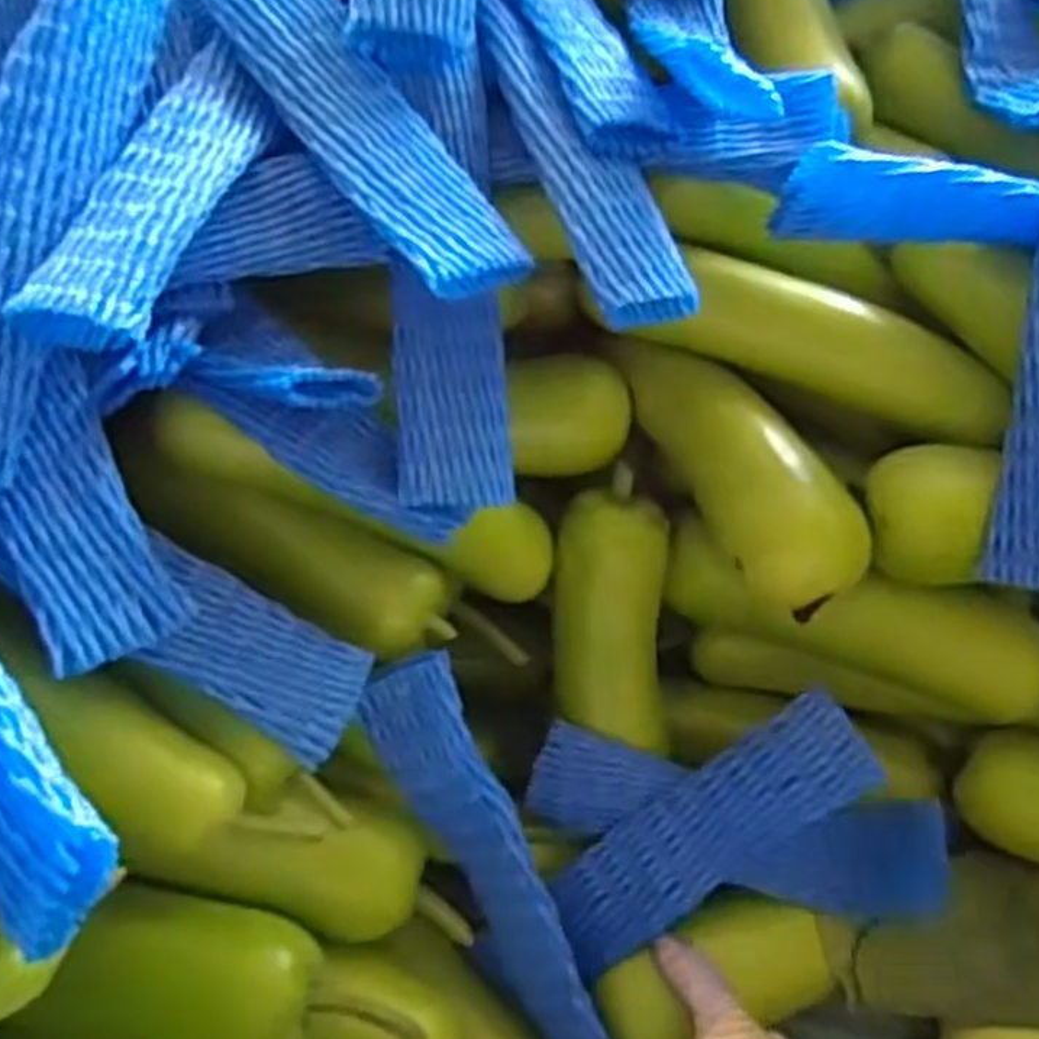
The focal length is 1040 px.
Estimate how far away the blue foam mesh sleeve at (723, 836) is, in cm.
55.4
